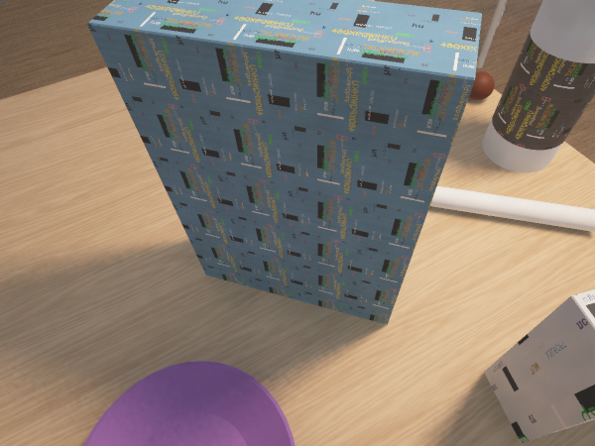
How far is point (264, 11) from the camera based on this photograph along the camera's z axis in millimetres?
217

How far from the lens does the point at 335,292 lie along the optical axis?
38.5 centimetres

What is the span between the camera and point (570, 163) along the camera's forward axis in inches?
20.48

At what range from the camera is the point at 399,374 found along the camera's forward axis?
1.244 ft

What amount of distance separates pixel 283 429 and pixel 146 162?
38.6 cm

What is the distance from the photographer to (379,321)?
1.332 feet

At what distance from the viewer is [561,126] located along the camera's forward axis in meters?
0.452

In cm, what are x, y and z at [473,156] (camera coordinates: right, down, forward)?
(23.2, -8.8, 53.5)

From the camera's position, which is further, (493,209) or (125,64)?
(493,209)

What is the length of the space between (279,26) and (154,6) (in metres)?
0.075

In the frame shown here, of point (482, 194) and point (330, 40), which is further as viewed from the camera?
point (482, 194)

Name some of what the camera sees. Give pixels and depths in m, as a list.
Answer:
- ball (482,86): 0.569 m
- box (294,128): 0.232 m

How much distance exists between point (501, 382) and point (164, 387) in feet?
0.965

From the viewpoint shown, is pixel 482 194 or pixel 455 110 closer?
pixel 455 110

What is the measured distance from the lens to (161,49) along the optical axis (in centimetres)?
21.6

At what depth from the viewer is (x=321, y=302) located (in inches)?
16.23

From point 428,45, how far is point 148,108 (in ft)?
0.558

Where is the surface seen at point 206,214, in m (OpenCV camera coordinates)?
(-0.076, -0.007, 0.341)
